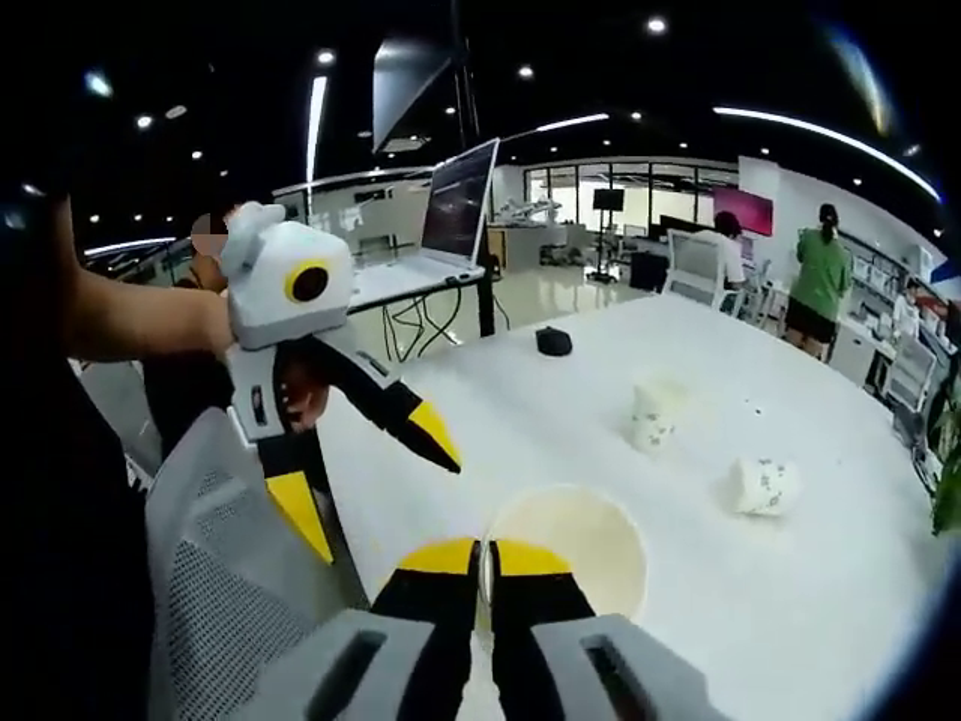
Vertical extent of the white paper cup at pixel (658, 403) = 8.2 cm
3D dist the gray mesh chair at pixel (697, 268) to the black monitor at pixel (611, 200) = 272.5 cm
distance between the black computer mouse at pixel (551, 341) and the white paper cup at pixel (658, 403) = 29.9 cm
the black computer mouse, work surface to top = 3.0 cm
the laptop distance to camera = 53.9 cm
